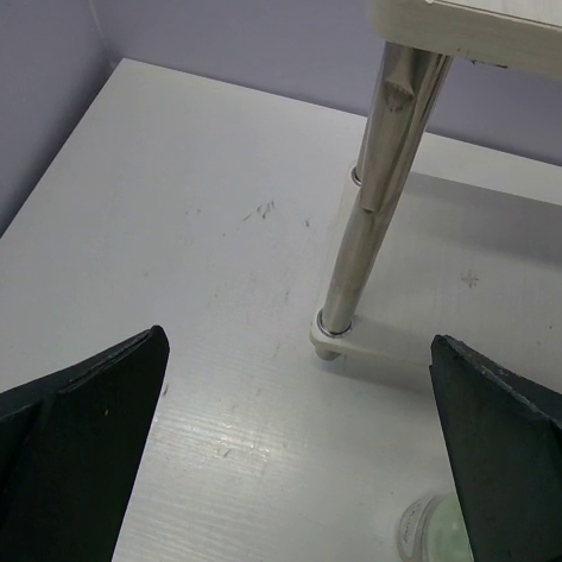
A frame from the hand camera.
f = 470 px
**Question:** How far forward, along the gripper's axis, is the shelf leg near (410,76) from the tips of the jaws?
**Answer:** roughly 7.7 cm

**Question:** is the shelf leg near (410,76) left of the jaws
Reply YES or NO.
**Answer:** NO

